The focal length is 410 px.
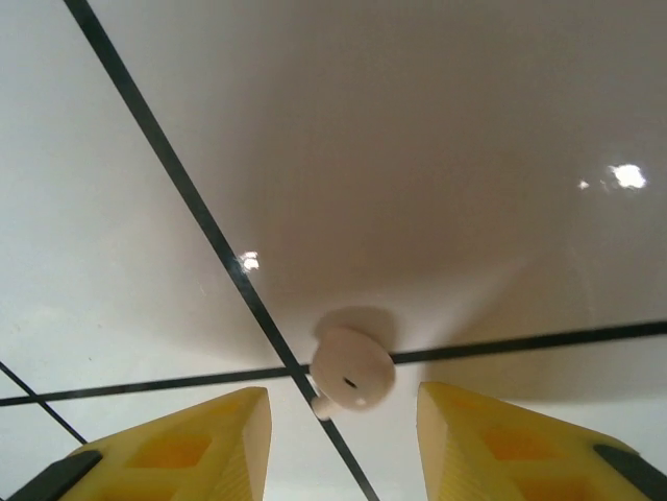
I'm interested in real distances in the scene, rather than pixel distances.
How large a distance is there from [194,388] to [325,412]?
0.040 m

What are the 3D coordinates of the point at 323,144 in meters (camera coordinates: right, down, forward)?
(-0.002, -0.018, 0.068)

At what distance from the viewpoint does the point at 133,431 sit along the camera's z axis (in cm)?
7.1

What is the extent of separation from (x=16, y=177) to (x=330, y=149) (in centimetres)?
6.9

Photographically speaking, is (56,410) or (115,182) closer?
(115,182)

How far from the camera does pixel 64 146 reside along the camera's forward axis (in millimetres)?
79

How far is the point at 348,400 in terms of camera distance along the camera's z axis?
0.289 feet

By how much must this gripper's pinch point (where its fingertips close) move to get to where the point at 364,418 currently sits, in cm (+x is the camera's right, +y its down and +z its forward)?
(0.6, 0.8, 1.4)

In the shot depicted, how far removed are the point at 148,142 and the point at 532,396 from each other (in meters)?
0.095

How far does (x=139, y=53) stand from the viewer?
0.216 ft

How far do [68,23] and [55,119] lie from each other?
1.8cm

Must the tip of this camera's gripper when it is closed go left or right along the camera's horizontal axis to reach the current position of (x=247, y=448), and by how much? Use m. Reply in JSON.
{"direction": "left", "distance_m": 0.018}

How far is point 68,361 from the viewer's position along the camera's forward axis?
0.122 metres

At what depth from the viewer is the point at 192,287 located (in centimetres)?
9.3

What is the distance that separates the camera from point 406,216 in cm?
7.2

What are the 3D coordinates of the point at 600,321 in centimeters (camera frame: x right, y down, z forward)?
(5.0, 1.3, 7.6)

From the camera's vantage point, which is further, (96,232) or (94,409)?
(94,409)

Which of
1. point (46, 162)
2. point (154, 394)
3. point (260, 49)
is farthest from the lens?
point (154, 394)

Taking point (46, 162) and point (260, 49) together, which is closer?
point (260, 49)

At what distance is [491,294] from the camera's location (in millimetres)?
78

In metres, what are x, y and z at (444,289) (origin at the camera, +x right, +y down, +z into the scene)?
(0.021, 0.007, 0.079)

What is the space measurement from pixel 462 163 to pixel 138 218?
2.54 inches

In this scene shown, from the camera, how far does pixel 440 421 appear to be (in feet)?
0.243

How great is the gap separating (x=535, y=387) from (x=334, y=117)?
0.071 metres

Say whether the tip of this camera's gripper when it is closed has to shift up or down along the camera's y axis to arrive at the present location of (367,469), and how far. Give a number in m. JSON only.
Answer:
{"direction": "down", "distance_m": 0.029}

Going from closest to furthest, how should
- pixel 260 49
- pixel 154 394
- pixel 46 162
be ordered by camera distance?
pixel 260 49 < pixel 46 162 < pixel 154 394

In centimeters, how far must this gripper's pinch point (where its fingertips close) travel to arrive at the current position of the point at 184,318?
4.3
